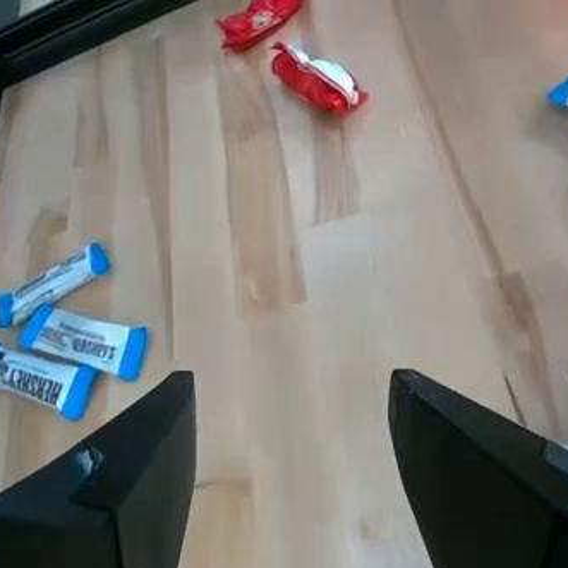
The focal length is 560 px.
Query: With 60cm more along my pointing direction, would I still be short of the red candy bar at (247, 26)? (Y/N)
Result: N
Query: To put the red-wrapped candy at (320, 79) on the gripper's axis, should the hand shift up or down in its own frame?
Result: up
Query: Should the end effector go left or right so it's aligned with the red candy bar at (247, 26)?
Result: left
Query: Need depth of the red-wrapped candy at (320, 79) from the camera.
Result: about 36.3cm
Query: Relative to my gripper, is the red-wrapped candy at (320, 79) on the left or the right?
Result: right
